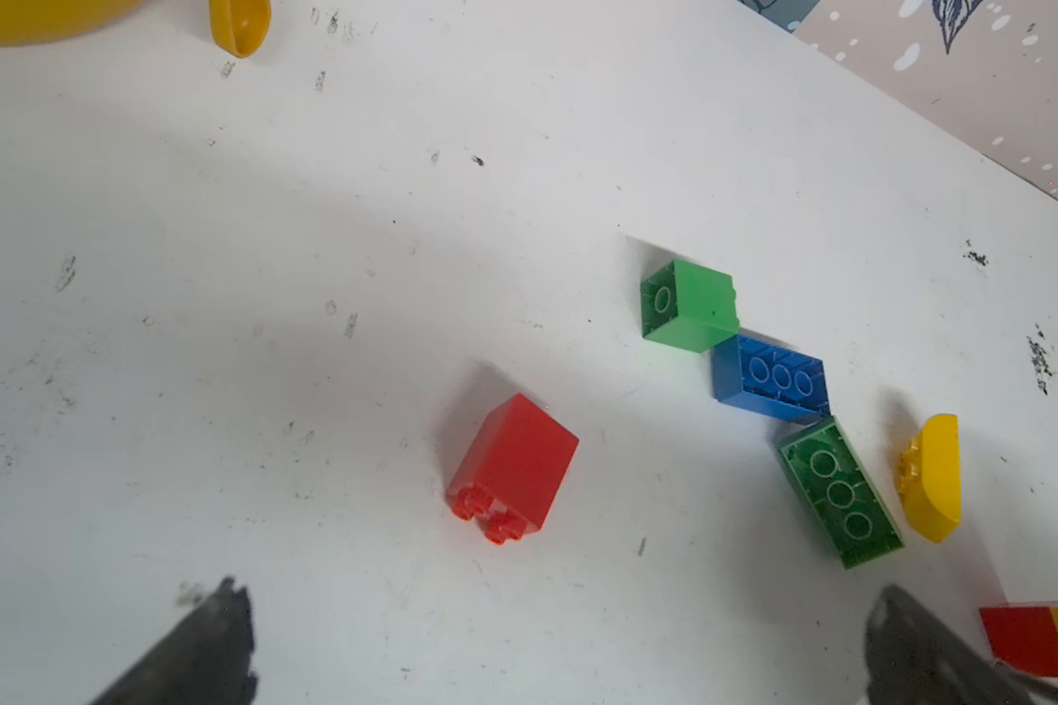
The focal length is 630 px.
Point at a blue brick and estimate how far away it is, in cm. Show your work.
Position in the image: (767, 379)
Endpoints: (761, 414), (781, 347)
Span in the image = sqrt((781 - 761)**2 + (414 - 347)**2) = 70 px
Actual span ~ 3.9 cm
Distance from the camera = focal length * actual span / span in the image = 630 * 3.9 / 70 = 35.1 cm
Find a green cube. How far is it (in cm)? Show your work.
Position in the image: (686, 297)
Endpoints: (640, 293), (736, 319)
Span in the image = sqrt((736 - 640)**2 + (319 - 293)**2) = 99 px
Actual span ~ 5.1 cm
Distance from the camera = focal length * actual span / span in the image = 630 * 5.1 / 99 = 32.5 cm
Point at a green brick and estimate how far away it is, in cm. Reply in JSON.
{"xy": [817, 457], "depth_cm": 33.2}
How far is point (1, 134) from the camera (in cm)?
23.0
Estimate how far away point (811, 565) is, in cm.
32.5
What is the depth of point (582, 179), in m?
0.360
